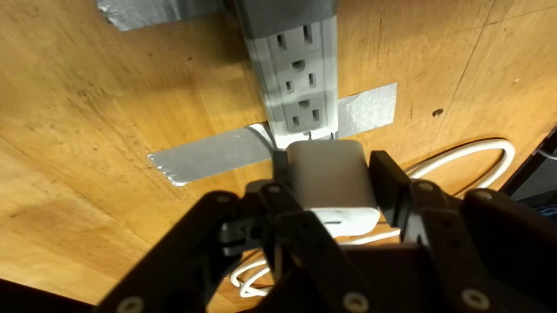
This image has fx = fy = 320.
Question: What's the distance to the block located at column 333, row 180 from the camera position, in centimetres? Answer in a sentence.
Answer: The block located at column 333, row 180 has a depth from the camera of 15.9 centimetres.

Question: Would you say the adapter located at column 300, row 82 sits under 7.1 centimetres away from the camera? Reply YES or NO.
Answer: NO.

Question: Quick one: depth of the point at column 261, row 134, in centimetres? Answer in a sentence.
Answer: The camera sees the point at column 261, row 134 at a depth of 24.3 centimetres.

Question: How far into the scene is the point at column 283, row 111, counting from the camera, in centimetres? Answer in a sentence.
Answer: From where the picture was taken, the point at column 283, row 111 is about 18.8 centimetres away.

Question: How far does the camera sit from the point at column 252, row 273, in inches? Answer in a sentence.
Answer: The distance from the camera to the point at column 252, row 273 is 19.4 inches.

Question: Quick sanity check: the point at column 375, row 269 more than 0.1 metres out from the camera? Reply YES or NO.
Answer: NO.

